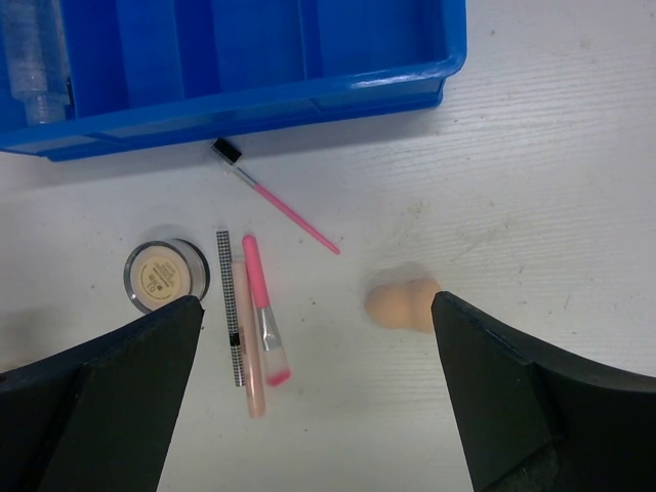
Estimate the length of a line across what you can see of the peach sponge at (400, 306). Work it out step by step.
Real size ≈ 3.4 cm
Opposite edges: (398, 329), (404, 281)
Size in pixels = √((404 − 398)² + (329 − 281)²) = 48 px
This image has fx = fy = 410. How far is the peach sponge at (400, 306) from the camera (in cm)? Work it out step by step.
Distance = focal length × real size / size in pixels = 410 × 3.4 / 48 = 29.0 cm
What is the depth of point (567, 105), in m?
0.277
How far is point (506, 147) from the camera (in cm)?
28.6
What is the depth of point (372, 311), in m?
0.295
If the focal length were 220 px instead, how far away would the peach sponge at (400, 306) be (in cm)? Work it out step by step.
Distance = focal length × real size / size in pixels = 220 × 3.4 / 48 = 15.6 cm
